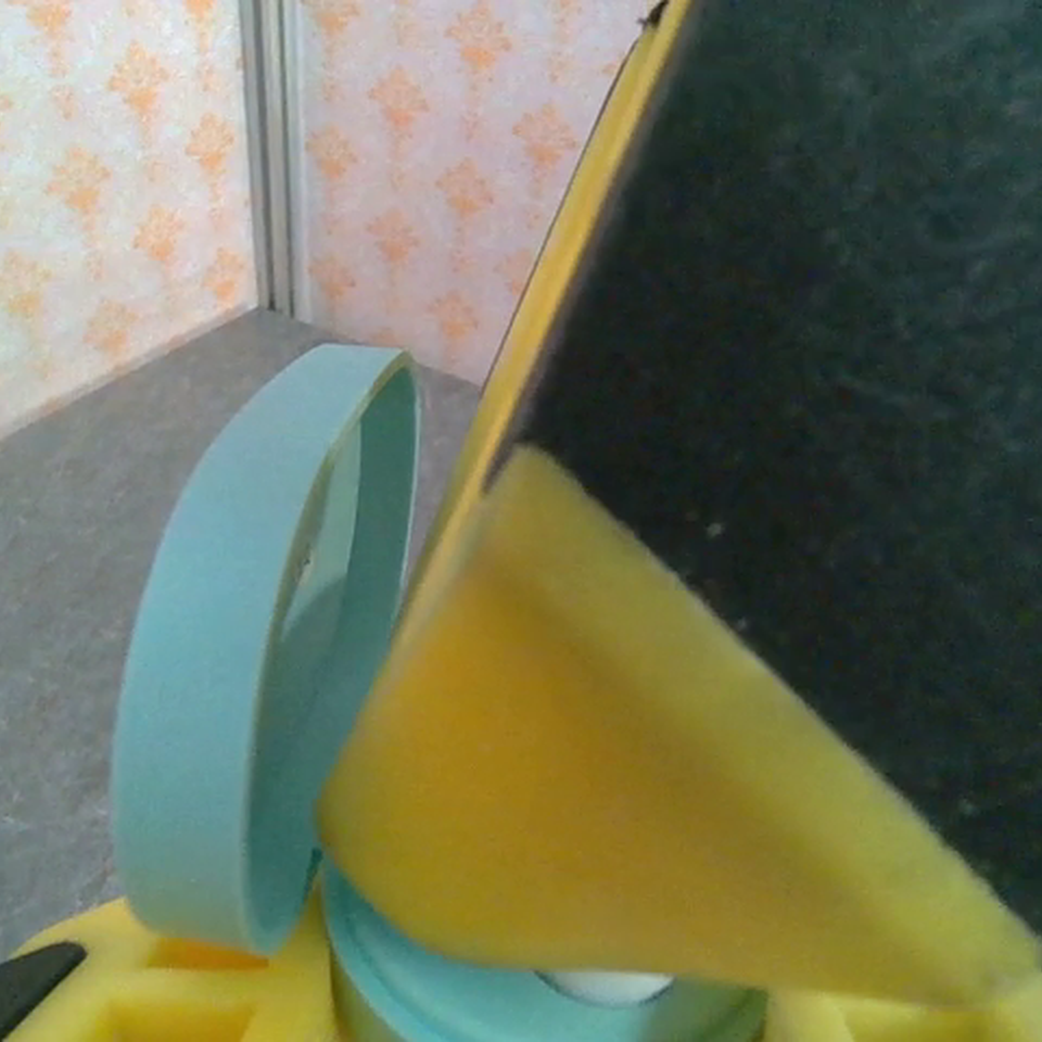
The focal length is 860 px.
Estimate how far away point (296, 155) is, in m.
0.81
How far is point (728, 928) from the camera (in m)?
0.04
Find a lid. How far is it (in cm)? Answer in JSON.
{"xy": [274, 585], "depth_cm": 4.8}
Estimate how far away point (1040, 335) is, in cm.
3.1
